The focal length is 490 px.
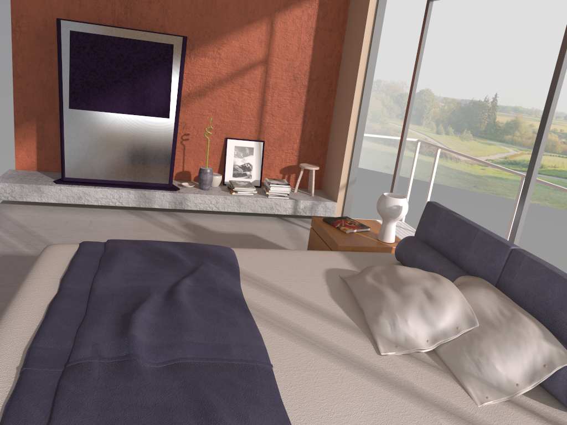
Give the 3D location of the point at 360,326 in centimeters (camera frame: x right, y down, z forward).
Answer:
(36, 53, 229)

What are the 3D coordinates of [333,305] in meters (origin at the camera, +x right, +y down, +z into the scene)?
(0.25, 0.47, 2.46)

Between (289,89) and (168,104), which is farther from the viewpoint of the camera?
(289,89)

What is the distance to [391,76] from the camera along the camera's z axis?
2155cm

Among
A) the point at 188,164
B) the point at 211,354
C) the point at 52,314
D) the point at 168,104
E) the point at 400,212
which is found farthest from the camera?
the point at 188,164

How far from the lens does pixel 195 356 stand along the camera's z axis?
6.06ft

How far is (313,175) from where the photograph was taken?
5750mm

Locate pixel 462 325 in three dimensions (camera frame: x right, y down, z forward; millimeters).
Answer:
(774, 491, 2127)

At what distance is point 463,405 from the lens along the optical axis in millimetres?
1806

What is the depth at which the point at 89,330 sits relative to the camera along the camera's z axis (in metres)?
1.91

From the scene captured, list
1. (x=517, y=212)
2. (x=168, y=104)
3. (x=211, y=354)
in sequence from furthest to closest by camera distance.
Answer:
(x=168, y=104) → (x=517, y=212) → (x=211, y=354)

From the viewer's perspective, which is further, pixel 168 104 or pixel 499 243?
pixel 168 104

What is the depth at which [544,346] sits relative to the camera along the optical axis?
6.36 feet

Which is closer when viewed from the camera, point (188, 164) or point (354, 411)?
point (354, 411)

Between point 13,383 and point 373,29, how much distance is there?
468cm

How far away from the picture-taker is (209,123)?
562 centimetres

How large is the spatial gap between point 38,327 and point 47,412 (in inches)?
21.4

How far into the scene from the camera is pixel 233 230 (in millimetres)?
5100

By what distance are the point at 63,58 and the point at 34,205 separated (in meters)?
1.52

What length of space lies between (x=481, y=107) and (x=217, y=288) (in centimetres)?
2028

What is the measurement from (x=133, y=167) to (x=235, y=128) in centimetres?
127

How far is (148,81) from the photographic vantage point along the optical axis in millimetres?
4932

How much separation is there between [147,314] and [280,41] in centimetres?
423
